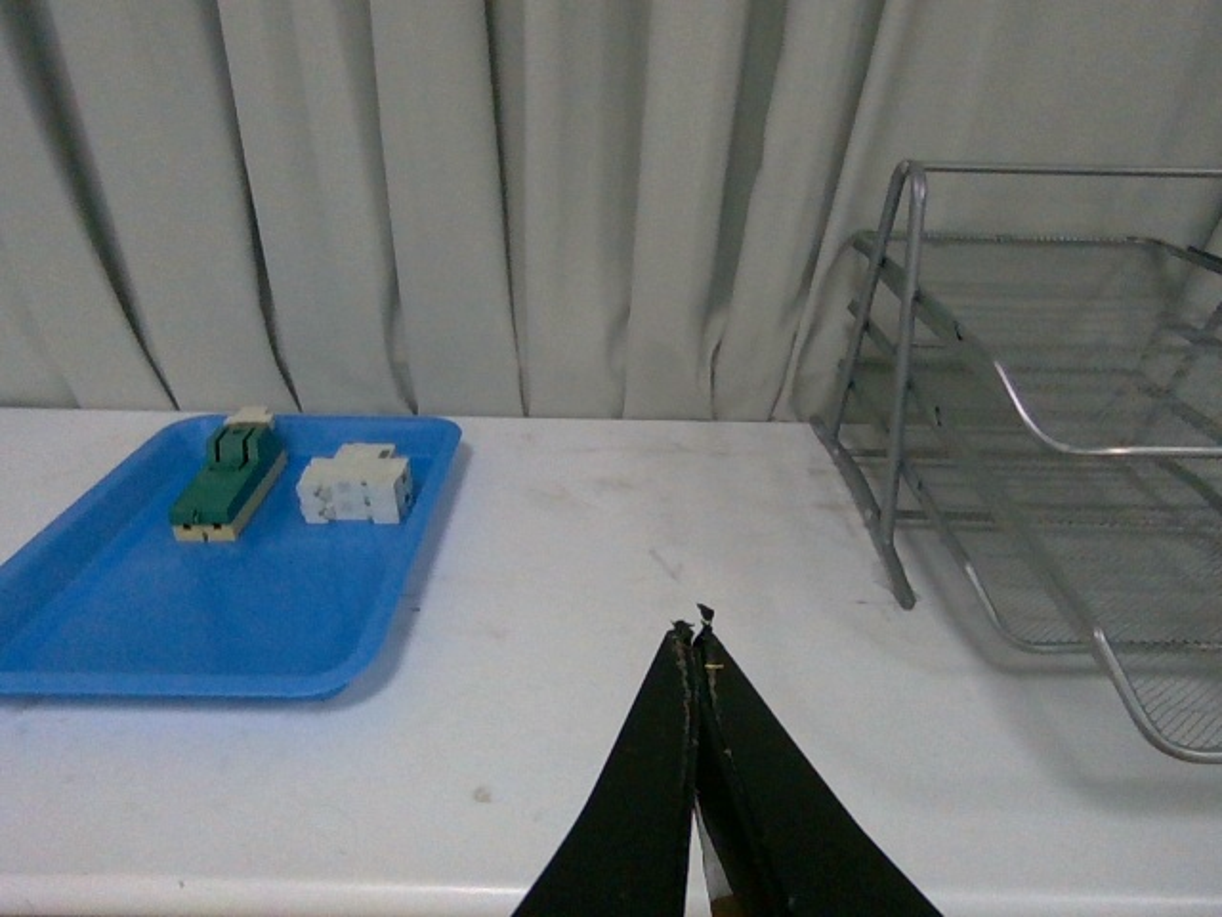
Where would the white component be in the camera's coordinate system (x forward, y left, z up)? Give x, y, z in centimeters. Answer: (56.3, 18.9, -1.1)
